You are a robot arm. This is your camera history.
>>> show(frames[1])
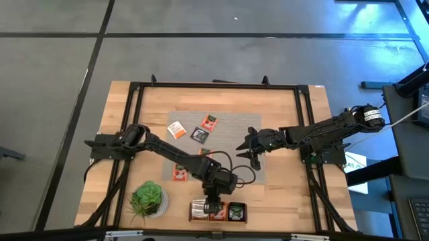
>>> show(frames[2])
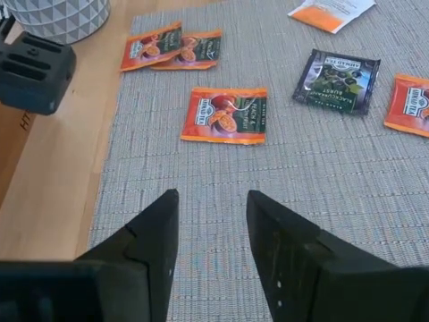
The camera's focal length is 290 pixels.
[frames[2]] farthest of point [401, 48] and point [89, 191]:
point [401, 48]
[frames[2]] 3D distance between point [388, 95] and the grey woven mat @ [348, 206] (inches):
4.8
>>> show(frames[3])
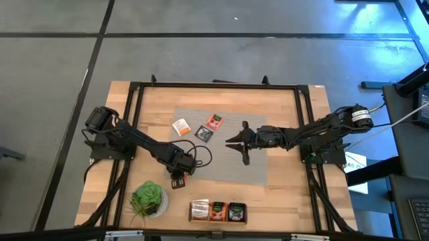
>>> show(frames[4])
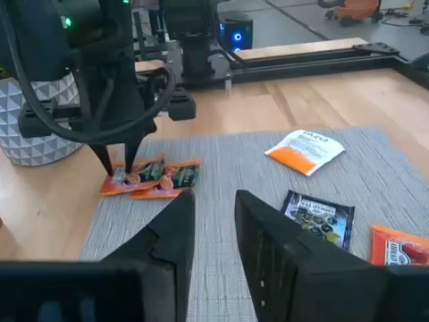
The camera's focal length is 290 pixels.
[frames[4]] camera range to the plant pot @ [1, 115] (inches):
13.1
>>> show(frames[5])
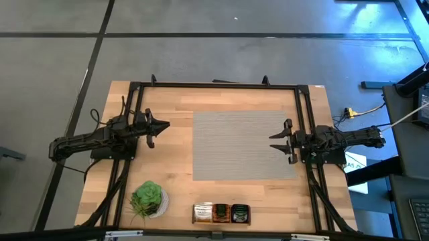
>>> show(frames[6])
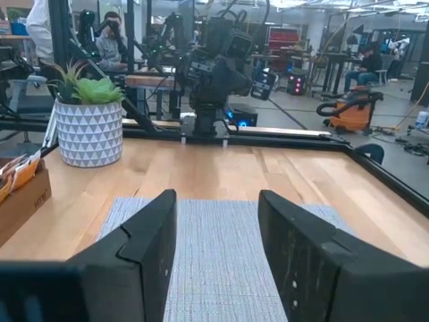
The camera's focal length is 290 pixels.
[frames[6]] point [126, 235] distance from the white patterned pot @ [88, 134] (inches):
20.4
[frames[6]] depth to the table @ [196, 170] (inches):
23.4
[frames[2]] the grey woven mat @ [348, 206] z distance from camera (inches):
8.9
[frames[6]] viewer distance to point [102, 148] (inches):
21.9
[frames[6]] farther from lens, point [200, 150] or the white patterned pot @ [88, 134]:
point [200, 150]
